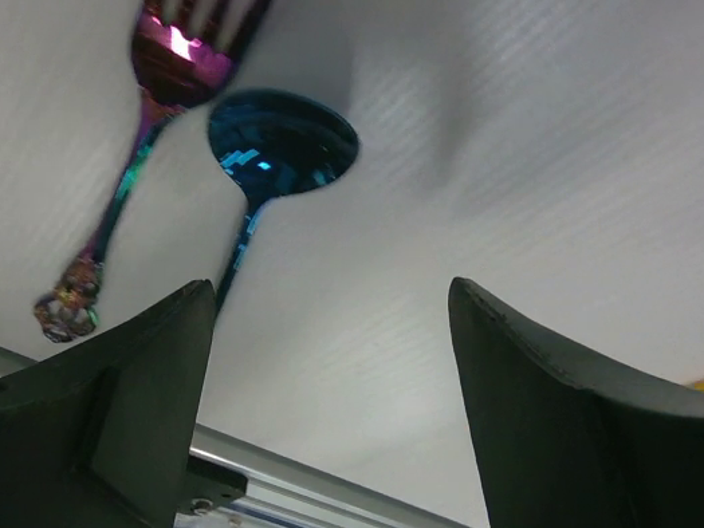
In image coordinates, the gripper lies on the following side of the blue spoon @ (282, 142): right.
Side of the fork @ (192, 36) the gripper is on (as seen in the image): right
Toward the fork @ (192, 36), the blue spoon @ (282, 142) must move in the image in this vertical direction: up.
